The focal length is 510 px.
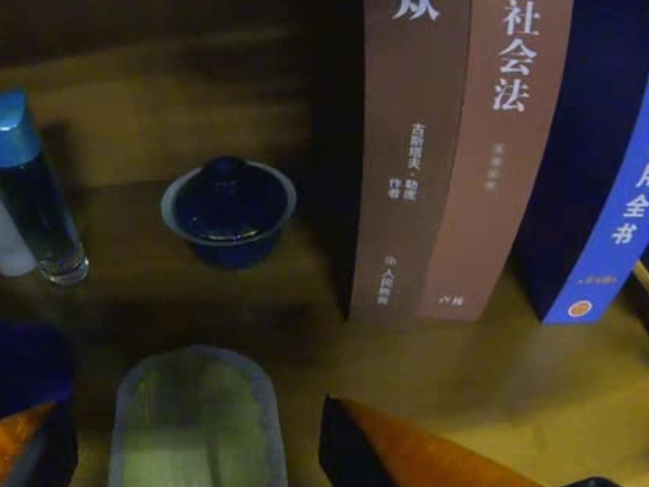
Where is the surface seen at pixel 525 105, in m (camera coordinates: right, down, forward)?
(0.075, -0.054, 0.168)

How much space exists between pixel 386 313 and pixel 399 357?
0.088 feet

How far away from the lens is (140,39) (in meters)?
0.289

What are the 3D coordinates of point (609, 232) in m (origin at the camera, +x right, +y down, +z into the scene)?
(0.132, -0.003, 0.207)

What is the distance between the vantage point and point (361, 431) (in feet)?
0.415

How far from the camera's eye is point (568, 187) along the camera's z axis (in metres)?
0.222

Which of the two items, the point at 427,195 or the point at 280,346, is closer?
the point at 427,195

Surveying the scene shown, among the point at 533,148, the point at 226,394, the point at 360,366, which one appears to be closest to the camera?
the point at 533,148

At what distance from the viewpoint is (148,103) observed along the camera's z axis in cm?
32.4

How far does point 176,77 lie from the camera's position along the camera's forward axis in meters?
0.313

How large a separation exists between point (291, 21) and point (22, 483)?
12.23 inches

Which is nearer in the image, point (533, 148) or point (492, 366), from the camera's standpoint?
point (533, 148)

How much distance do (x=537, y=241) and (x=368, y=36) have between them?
0.167m

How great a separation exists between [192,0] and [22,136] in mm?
148

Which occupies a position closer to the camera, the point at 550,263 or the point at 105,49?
the point at 550,263

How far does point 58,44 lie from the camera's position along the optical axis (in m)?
0.279

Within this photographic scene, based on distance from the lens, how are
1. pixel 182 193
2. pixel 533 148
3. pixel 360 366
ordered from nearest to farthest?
pixel 533 148, pixel 360 366, pixel 182 193

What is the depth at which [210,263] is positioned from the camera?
11.59 inches

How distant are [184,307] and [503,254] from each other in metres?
0.172

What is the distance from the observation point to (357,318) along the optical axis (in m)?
0.266

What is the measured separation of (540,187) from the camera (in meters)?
0.248

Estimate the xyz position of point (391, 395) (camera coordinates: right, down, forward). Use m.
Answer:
(0.035, 0.084, 0.237)

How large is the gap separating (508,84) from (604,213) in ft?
0.273
